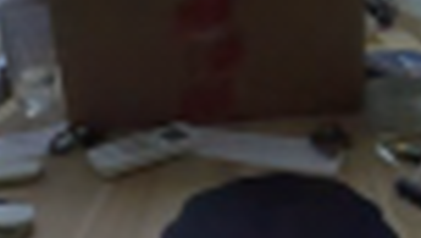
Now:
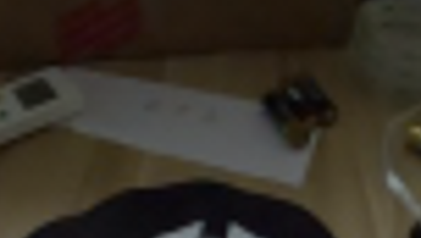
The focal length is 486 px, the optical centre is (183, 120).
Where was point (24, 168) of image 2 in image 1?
[175, 171]
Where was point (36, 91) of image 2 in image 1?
[173, 134]
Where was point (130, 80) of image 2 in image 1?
[227, 131]
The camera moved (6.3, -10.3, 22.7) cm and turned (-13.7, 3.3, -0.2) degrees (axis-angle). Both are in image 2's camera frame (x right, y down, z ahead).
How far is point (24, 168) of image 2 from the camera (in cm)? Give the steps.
Match in image 1: (175, 171)
Lens distortion: too large to triangulate
Estimated depth ≈ 30.4 cm
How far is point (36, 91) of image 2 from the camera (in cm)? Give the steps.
Match in image 1: (173, 134)
Lens distortion: too large to triangulate
Estimated depth ≈ 34.7 cm
